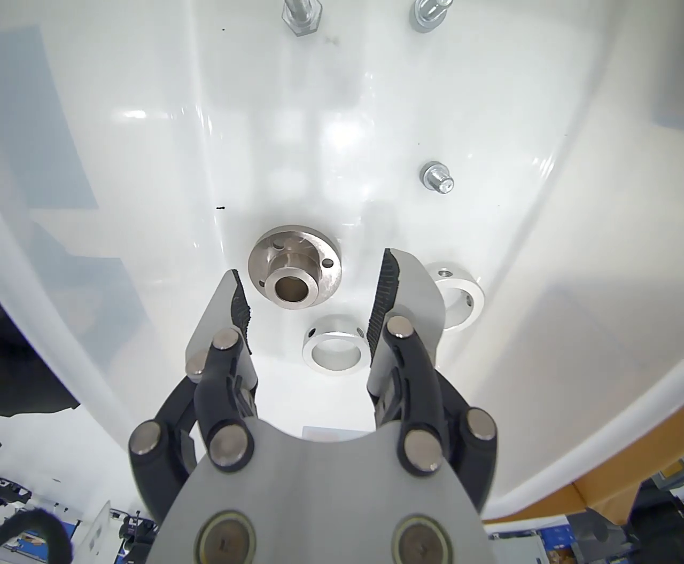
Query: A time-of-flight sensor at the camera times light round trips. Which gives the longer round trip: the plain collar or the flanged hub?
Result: the plain collar
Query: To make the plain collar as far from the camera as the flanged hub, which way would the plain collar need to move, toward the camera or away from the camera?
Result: toward the camera
